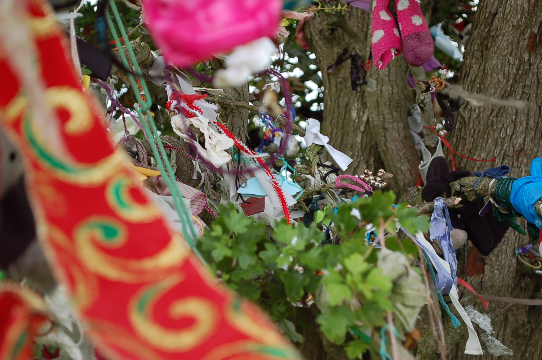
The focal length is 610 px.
Please work out how wide the blue ribbon located at (491,174) is. Measure in centimetres. Round it. Format: JSON -> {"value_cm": 2}
Looking at the picture, what's the actual width of the light blue cloth located at (443,234)? Measure in centimetres. Round it. Format: JSON -> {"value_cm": 4}
